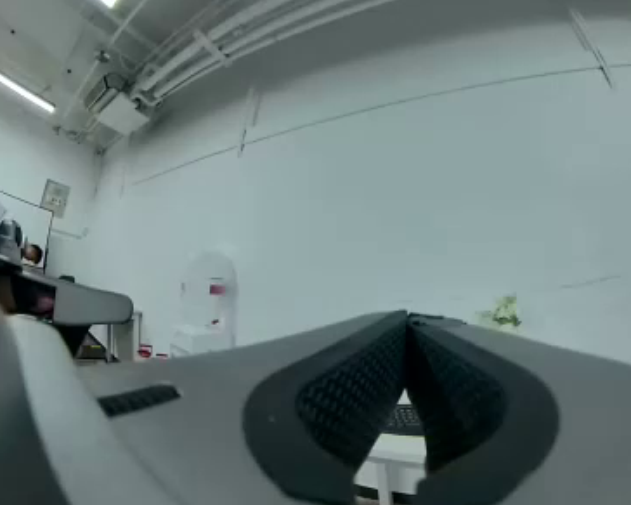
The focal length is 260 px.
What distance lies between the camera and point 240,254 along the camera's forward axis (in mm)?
1927

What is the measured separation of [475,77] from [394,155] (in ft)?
2.327

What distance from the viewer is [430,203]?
1.194 metres

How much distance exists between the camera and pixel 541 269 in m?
0.867

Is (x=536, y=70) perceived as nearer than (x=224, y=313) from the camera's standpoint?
Yes

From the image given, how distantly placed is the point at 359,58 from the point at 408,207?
1.314 metres

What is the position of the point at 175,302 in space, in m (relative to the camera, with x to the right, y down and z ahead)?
(-1.194, 0.454, 2.332)

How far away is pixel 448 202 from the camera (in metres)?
1.143

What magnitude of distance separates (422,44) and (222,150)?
6.254ft

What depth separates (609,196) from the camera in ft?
2.219

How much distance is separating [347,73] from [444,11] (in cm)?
93.8

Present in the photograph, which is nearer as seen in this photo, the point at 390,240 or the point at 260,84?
the point at 390,240

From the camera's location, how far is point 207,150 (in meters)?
2.485

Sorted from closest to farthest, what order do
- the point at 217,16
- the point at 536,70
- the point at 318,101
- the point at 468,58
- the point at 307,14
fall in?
1. the point at 536,70
2. the point at 468,58
3. the point at 307,14
4. the point at 318,101
5. the point at 217,16

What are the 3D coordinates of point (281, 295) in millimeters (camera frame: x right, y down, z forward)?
(-202, 257, 1657)

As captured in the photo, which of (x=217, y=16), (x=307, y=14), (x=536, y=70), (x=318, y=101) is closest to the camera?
(x=536, y=70)

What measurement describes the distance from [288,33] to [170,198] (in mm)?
1974

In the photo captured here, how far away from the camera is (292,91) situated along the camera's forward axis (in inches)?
77.78

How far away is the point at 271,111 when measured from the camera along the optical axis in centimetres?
206.1

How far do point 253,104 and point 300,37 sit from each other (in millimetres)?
858

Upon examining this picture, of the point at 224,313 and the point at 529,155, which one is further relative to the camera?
the point at 224,313

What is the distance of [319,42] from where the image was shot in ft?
6.363

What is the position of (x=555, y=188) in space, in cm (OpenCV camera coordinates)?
(107.1, -23.9, 83.4)
